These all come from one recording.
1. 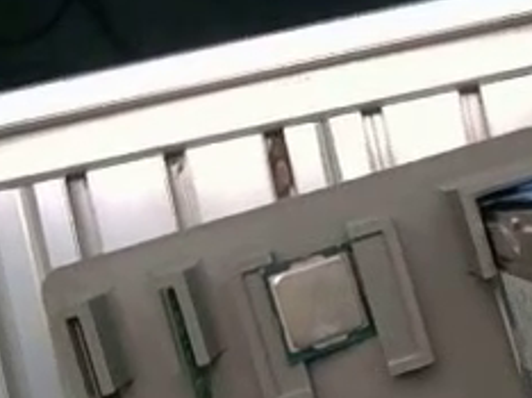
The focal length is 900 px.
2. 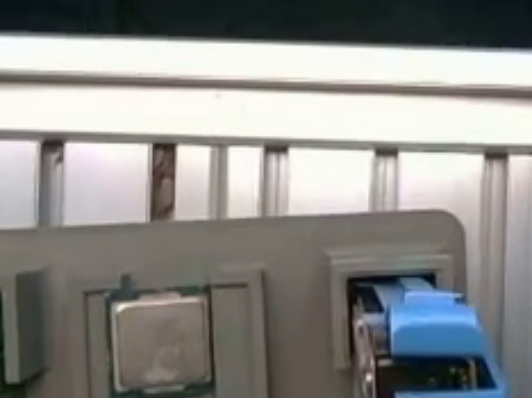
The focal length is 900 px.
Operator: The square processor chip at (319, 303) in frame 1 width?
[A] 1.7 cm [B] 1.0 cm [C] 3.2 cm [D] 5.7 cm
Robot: [C] 3.2 cm
